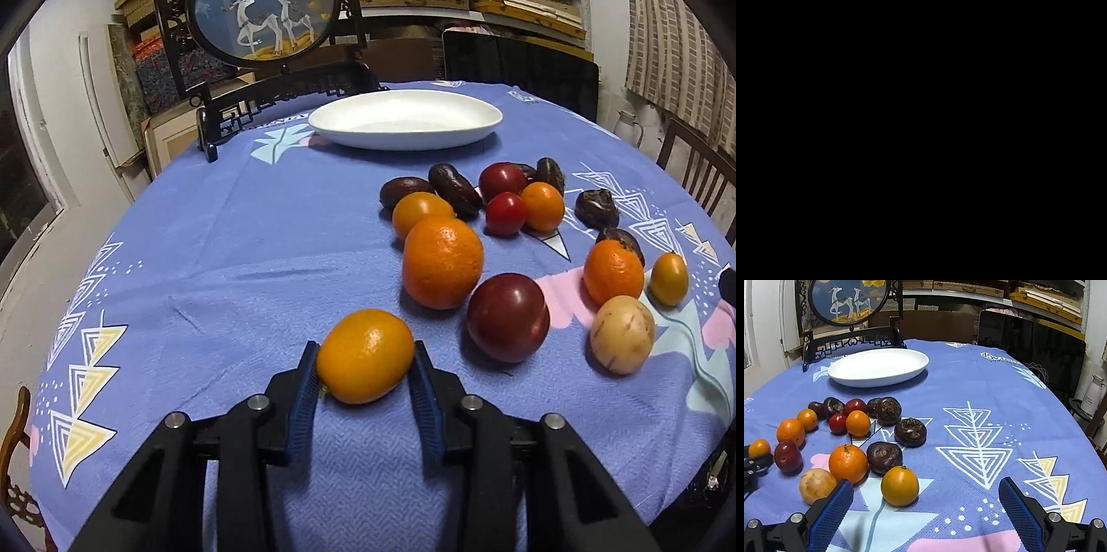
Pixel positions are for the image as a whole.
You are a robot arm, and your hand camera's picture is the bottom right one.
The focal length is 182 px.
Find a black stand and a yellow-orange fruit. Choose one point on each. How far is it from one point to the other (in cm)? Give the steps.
Black stand: at (851, 290), depth ≈ 47.1 cm
Yellow-orange fruit: at (899, 485), depth ≈ 15.4 cm
Difference in the image plane ≈ 60.5 cm
Depth difference = 47.1 - 15.4 = 31.7 cm
Total distance = √(difference in the image plane² + depth difference²) = √(60.5² + 31.7²) = 68.3 cm
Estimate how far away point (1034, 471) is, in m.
0.201
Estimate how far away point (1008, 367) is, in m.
0.518
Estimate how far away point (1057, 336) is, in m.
1.016
